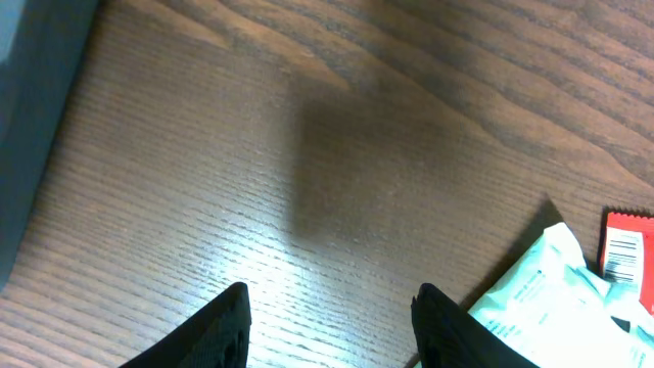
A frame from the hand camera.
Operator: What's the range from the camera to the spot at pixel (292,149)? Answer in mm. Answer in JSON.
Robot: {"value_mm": 158}
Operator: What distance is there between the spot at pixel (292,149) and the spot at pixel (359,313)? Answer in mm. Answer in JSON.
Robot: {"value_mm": 86}
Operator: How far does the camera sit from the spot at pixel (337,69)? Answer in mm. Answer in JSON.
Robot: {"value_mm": 156}
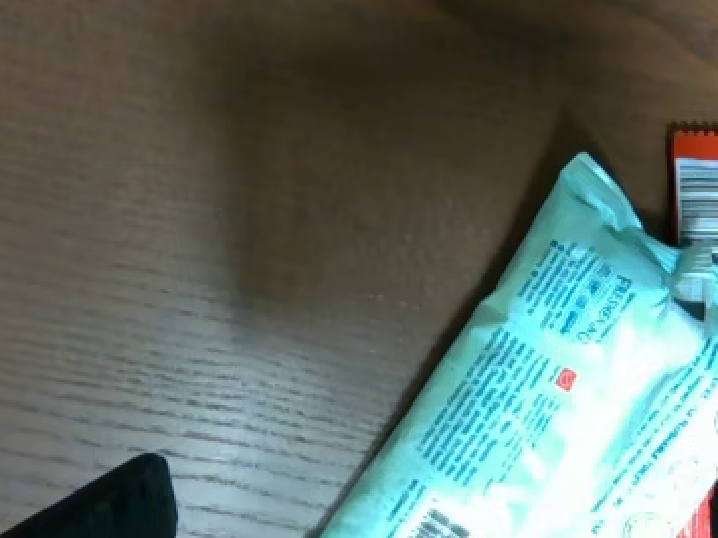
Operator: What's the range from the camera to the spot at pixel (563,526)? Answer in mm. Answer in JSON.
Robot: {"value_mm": 164}
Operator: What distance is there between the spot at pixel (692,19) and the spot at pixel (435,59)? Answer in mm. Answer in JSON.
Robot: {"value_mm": 74}
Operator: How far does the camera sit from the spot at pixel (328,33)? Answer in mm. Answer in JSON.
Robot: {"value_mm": 172}
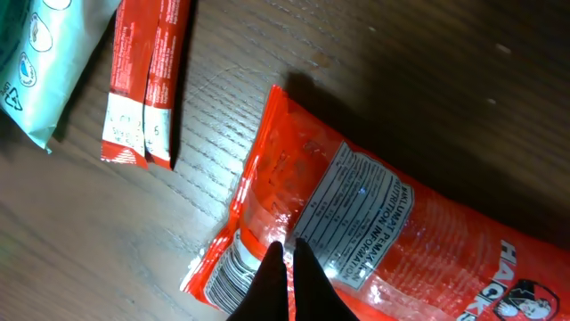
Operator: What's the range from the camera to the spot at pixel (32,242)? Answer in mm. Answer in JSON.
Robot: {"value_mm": 175}
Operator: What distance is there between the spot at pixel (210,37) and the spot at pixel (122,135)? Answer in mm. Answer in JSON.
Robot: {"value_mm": 58}
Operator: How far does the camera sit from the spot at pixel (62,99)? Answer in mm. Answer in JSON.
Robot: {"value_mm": 121}
